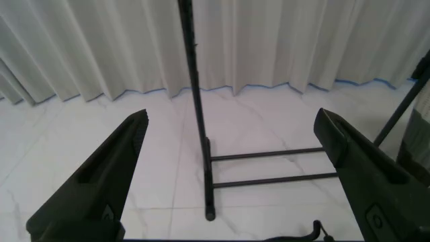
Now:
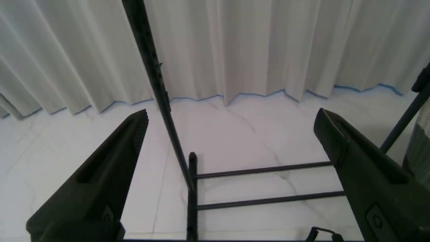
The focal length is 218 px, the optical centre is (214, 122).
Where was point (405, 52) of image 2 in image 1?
[400, 50]
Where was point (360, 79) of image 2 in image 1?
[359, 74]
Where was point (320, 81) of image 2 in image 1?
[323, 75]
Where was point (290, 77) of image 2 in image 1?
[295, 71]
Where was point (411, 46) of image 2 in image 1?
[406, 44]
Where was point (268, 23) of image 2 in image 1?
[278, 19]
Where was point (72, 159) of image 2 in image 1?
[89, 143]
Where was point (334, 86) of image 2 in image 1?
[335, 80]
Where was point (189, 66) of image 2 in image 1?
[201, 58]
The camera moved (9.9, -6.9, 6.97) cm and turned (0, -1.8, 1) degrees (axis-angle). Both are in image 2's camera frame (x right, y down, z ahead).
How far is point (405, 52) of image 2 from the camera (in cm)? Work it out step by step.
In image 1: (400, 50)
Lens distortion: small
Without the rotation = (400, 50) rotated by (0, 1.8, -1) degrees = (411, 45)
Parallax in y = 45 - 52 = -7 px, too small to triangulate
Depth by eye ≈ 116.5 cm
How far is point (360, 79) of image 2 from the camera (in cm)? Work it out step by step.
In image 1: (359, 74)
Lens distortion: small
Without the rotation = (359, 74) rotated by (0, 1.8, -1) degrees = (368, 70)
Parallax in y = 70 - 79 = -9 px, too small to triangulate
Depth by eye ≈ 127.7 cm
